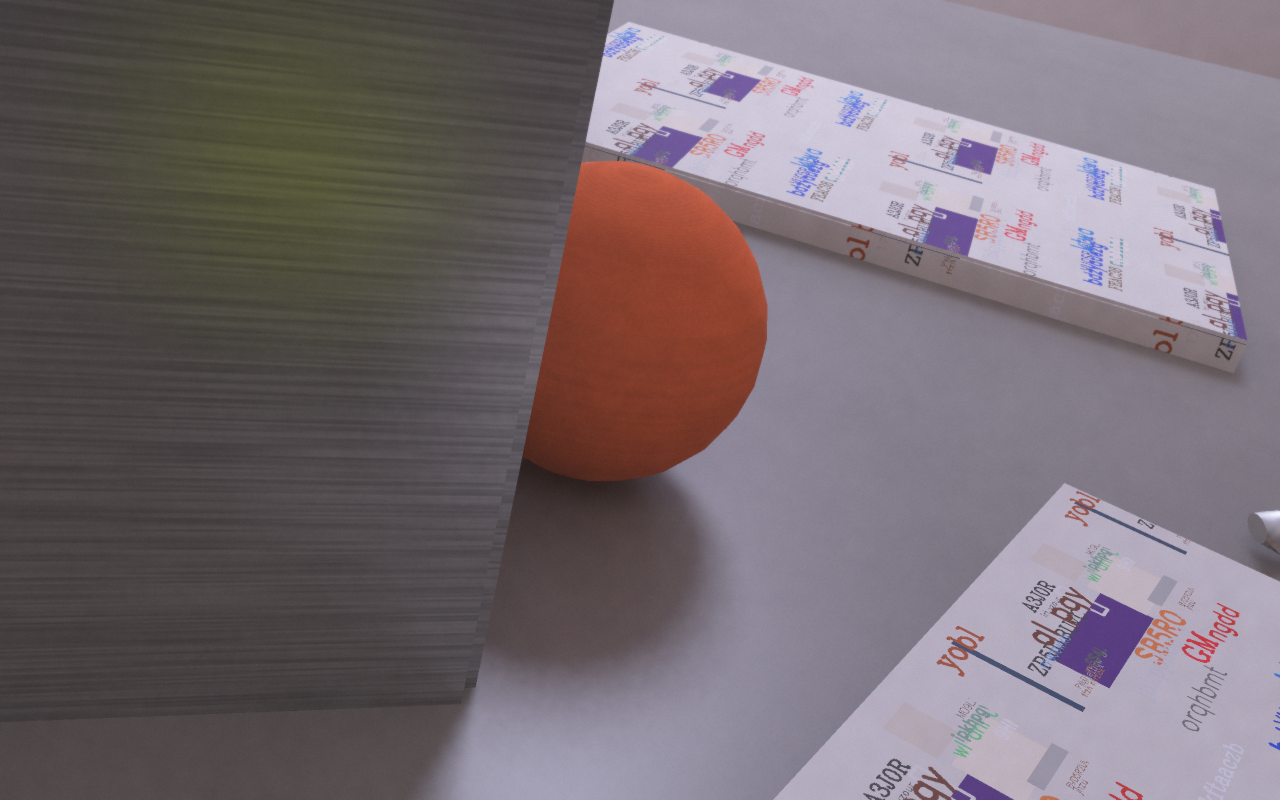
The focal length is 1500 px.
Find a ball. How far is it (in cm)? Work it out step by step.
Position in the image: (645, 328)
Endpoints: (628, 479), (687, 183)
Span in pixels = √((687 - 628)² + (479 - 183)²) = 302 px
True span ≈ 5.2 cm
Distance = focal length × true span / span in pixels = 1500 × 5.2 / 302 = 25.8 cm
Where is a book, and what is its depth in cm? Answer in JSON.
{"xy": [926, 192], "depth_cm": 44.1}
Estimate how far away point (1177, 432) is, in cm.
34.9
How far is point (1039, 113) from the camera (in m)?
0.598
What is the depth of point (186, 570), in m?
0.187
